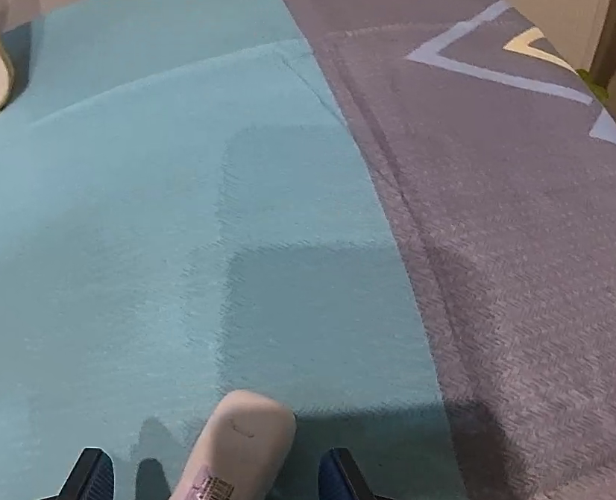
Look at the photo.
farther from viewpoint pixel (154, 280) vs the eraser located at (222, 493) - pixel (154, 280)
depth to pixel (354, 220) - 18cm
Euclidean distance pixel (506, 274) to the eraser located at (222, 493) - 12cm
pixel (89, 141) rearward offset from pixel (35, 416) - 8cm
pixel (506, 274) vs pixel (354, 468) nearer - pixel (354, 468)
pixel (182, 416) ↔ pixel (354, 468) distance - 6cm
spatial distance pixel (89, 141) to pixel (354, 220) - 14cm
